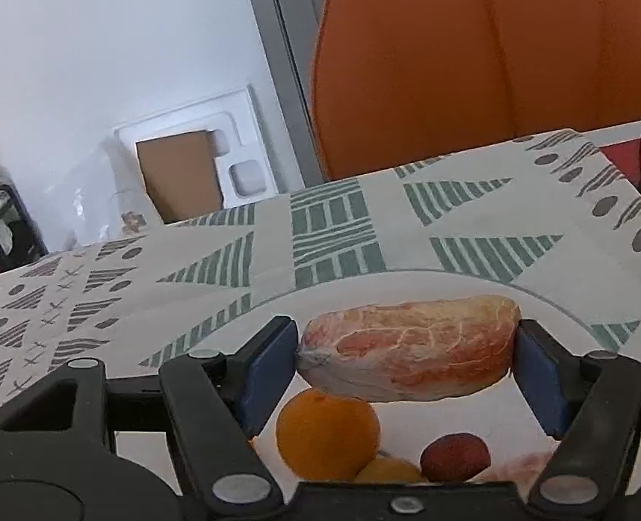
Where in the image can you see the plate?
[547,306]

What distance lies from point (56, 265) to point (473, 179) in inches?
14.58

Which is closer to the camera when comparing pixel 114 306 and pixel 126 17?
pixel 114 306

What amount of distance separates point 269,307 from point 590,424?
0.213 m

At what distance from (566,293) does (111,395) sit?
9.45 inches

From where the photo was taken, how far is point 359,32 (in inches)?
23.56

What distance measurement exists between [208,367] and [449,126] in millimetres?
585

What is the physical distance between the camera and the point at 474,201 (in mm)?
364

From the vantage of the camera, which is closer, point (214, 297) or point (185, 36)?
point (214, 297)

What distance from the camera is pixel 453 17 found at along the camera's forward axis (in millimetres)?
616

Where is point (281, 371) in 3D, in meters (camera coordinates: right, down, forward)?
(-0.009, 0.024, 0.119)

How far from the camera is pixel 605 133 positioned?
405mm

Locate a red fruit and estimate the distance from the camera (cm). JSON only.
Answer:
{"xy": [454, 457], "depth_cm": 18.9}

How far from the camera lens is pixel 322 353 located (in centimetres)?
12.5

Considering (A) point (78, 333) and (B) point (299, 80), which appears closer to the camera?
(A) point (78, 333)

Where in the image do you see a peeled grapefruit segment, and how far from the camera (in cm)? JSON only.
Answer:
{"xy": [409, 347], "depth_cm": 11.9}

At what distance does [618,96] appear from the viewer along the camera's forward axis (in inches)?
23.13

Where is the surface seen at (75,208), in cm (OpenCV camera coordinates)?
(-75.2, -13.7, 158.7)

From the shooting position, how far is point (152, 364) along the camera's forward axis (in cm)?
31.9

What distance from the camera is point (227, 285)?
36.5 cm
